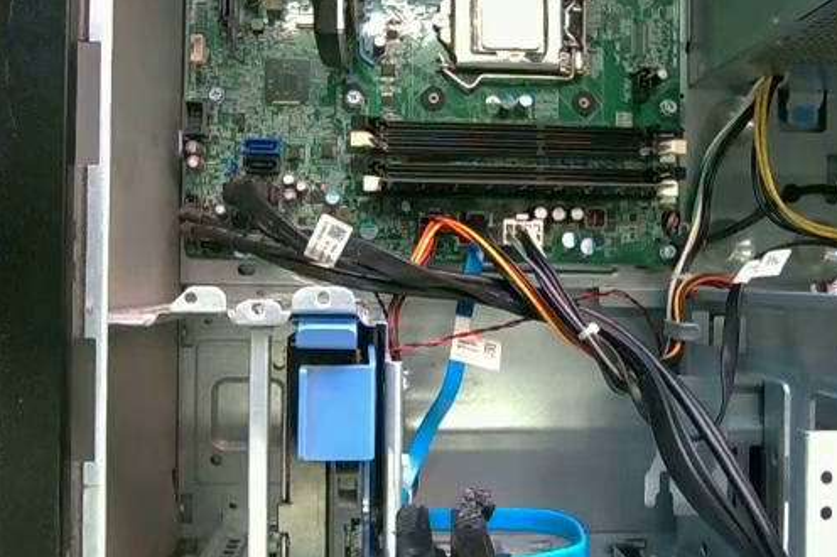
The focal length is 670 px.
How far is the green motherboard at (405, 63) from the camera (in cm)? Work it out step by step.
True span ~ 24.2 cm
Endpoints: (188, 63), (679, 63)
Apparent span = 679 - 188 = 491 px
Depth = focal length * true span / apparent span = 670 * 24.2 / 491 = 33.0 cm
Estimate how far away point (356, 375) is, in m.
0.186
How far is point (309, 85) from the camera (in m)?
0.324
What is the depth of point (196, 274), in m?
0.327
